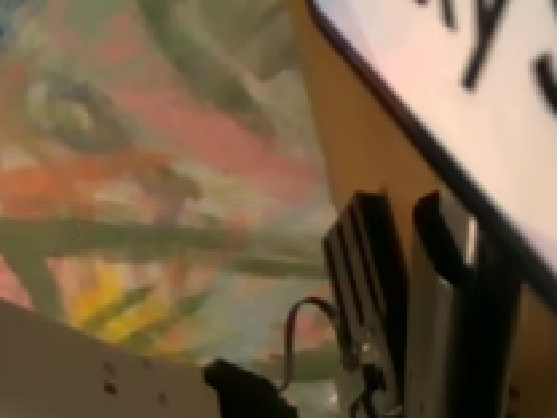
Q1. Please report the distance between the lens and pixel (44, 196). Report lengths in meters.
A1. I'd estimate 1.16 m.

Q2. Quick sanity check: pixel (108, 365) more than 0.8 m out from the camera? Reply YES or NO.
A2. NO

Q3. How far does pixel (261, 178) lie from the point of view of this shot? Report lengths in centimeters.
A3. Roughly 117 cm from the viewpoint.

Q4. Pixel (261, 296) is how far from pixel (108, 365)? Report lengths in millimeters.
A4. About 962 mm, straight-line.

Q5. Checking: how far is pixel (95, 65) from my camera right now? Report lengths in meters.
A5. Maybe 1.00 m.

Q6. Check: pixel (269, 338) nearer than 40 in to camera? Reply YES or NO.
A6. NO

